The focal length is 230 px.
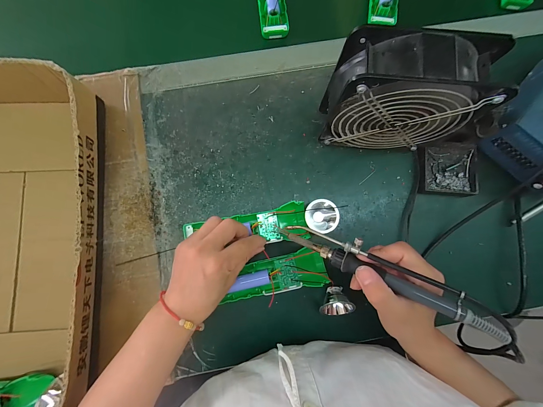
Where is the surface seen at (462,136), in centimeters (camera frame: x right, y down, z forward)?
(23.9, -8.5, 29.4)

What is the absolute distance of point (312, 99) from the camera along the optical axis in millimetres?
339

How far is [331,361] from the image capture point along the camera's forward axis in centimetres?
24.1

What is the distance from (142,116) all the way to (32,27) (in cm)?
30.3

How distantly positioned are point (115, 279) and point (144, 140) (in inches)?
7.47

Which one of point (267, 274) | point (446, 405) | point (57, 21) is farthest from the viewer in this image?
point (57, 21)

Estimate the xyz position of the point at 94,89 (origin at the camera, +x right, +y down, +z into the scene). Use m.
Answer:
(-0.245, -0.157, 0.323)

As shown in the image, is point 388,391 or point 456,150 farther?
point 456,150

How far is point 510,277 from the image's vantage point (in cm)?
31.2

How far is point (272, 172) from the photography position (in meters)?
0.334

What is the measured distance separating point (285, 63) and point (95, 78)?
0.878 feet

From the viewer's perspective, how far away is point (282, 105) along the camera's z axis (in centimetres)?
33.9

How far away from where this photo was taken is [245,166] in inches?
13.14

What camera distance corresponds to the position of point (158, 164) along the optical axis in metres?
0.329

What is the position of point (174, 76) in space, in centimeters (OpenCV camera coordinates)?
(-14.0, -18.3, 33.7)

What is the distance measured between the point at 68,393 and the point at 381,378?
299 millimetres

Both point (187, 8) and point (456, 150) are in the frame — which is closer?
point (456, 150)

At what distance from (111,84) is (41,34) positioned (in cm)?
24.1

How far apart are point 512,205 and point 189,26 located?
0.663 metres

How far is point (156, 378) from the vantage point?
0.724 feet

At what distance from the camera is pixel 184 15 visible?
1.610 feet

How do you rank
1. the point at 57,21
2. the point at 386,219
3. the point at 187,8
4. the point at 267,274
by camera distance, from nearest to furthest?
the point at 267,274 → the point at 386,219 → the point at 57,21 → the point at 187,8

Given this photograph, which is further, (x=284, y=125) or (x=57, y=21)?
(x=57, y=21)
